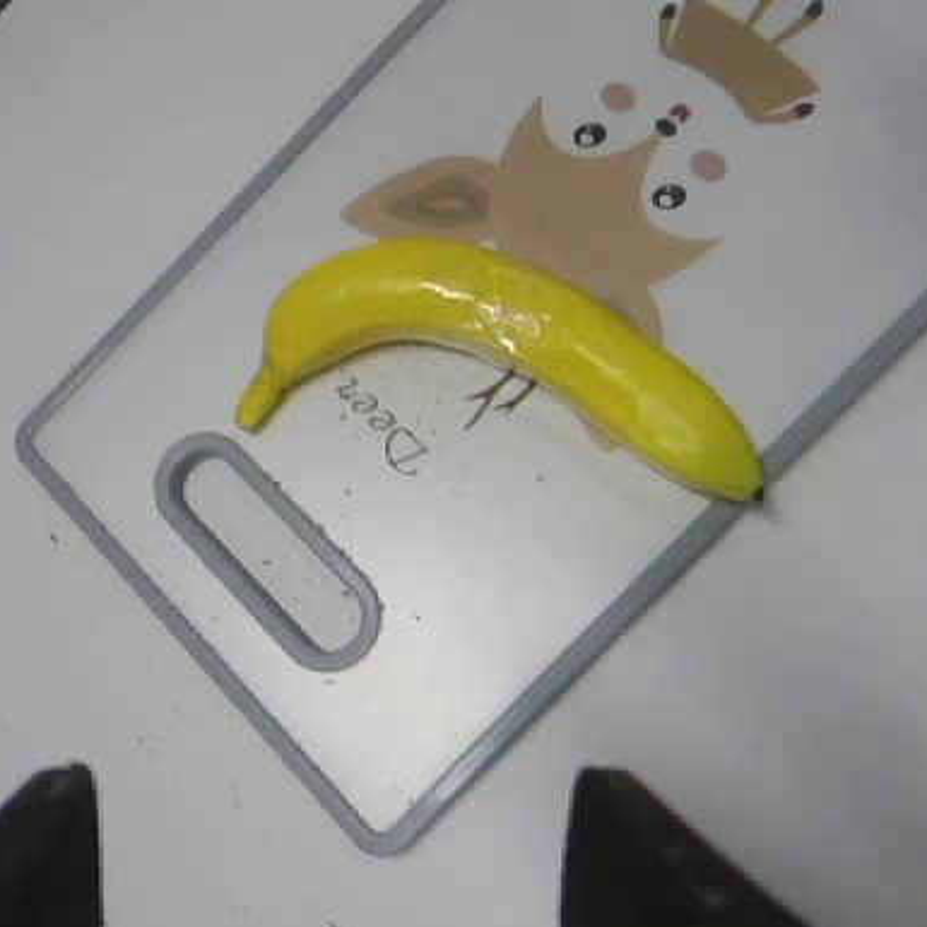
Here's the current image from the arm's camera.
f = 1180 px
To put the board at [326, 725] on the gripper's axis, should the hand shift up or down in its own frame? Move the gripper down.
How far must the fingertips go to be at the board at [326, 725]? Looks like 0.297 m.
